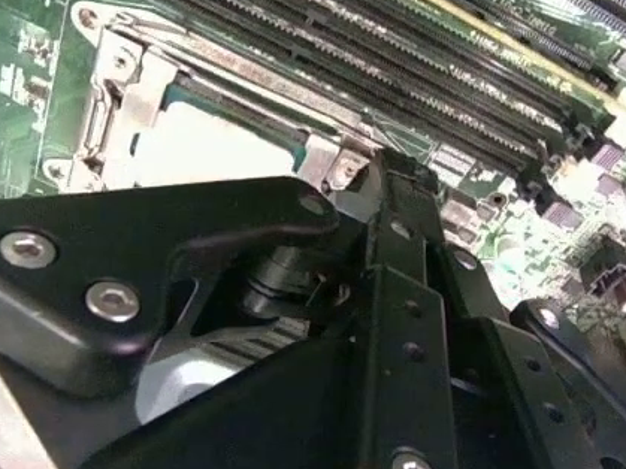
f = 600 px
[request] Estimate the camera's range to the spot at pixel (23, 297). Report lengths in mm. Just the number.
[reply] 67
[request] closer one? the spot at pixel (85, 253) / the spot at pixel (559, 359)
[reply] spot at pixel (85, 253)
[request] What's the depth to the spot at pixel (490, 230)? Report lengths in mm. Just the number.
[reply] 183
[request] Give me the depth of the spot at pixel (486, 300). Report lengths in mm. Just the number.
[reply] 112
[request] What distance is there between the spot at pixel (559, 359) and the spot at pixel (23, 297)? Report lengths in mm. Just the number.
[reply] 86
[request] Nearer to camera: the spot at pixel (538, 235), or the spot at pixel (87, 420)?
[reply] spot at pixel (87, 420)
[request] What's the 3D distance the spot at pixel (490, 230) to the spot at pixel (87, 420)? Report lengths in mm. Just the number.
[reply] 142
